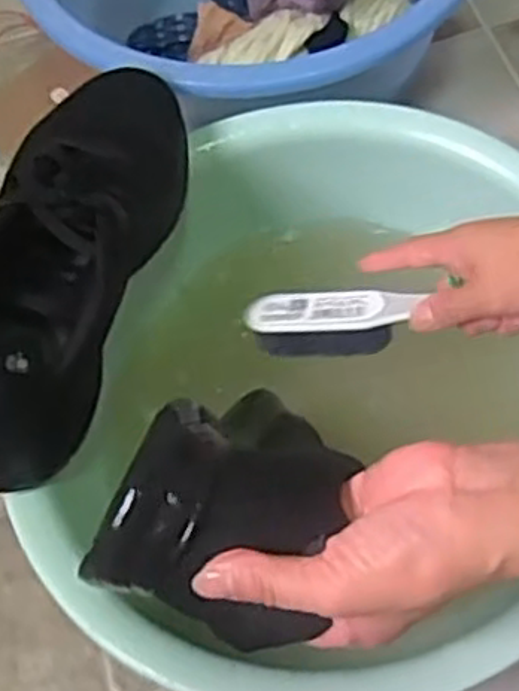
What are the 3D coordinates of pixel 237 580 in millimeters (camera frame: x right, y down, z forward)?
(-7, 92, 369)

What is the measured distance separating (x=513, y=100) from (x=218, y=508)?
21.52 inches

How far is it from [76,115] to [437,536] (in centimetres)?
38.2

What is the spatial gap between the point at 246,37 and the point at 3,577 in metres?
0.436

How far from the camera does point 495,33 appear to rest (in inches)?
32.37

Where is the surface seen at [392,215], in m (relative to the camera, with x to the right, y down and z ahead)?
(0.099, -0.097, 0.661)

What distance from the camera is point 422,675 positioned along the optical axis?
1.525 ft

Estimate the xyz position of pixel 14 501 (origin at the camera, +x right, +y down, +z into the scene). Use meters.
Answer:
(-0.133, 0.085, 0.535)

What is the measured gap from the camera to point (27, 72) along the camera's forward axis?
862 mm

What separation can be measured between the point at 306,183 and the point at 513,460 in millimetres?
346

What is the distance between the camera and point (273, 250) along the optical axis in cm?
67.7

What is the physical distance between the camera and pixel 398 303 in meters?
0.551

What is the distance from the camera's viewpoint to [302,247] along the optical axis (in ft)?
2.218

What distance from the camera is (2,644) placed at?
64.4cm

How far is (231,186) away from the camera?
2.140 ft

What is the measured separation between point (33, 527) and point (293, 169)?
0.966 feet

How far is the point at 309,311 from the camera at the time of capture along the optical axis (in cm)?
57.0
